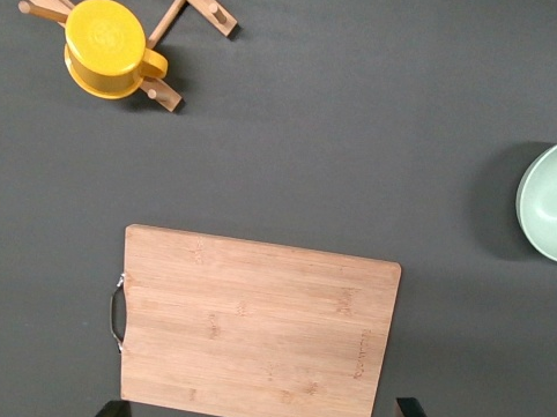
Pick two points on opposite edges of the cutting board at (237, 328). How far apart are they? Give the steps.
Real span ≈ 32.4 cm
Opposite edges: (126, 312), (383, 351)
Apparent span = √((383 - 126)² + (351 - 312)²) = 260 px
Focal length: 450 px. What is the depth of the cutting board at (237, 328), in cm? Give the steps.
Distance = focal length · real span / apparent span = 450 · 32.4 / 260 = 56.1 cm
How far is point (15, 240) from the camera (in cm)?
56.0
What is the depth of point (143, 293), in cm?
55.4
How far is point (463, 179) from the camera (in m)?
0.503
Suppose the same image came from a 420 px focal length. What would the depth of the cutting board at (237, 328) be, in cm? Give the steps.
Distance = focal length · real span / apparent span = 420 · 32.4 / 260 = 52.3 cm
